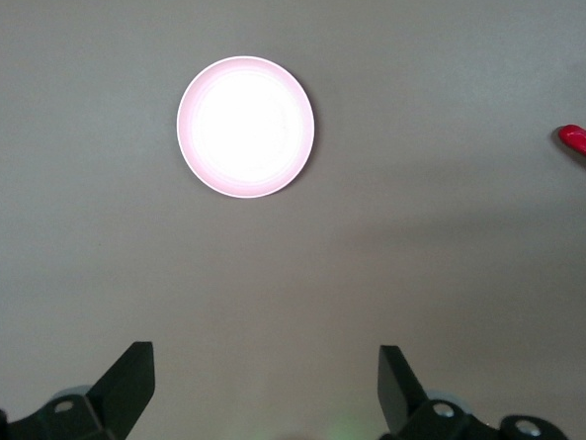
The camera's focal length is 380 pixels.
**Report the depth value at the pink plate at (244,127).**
around 56.3 cm

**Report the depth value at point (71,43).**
around 55.3 cm

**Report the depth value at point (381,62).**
around 54.3 cm

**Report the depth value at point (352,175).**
around 57.7 cm

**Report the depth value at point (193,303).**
around 63.0 cm

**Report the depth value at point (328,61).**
around 54.5 cm

